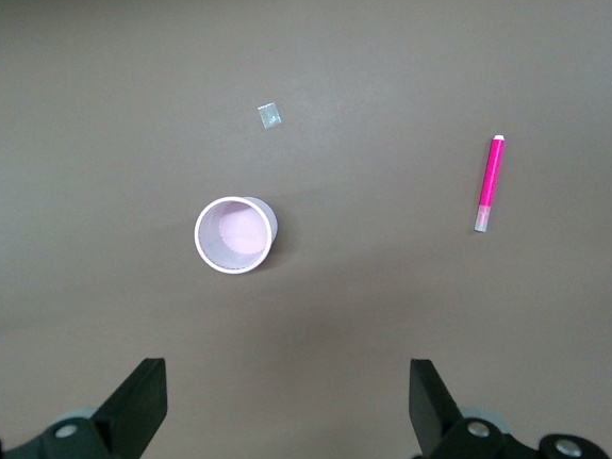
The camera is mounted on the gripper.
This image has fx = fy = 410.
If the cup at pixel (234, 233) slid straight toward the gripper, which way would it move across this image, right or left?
right
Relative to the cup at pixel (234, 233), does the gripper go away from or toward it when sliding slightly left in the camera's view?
toward
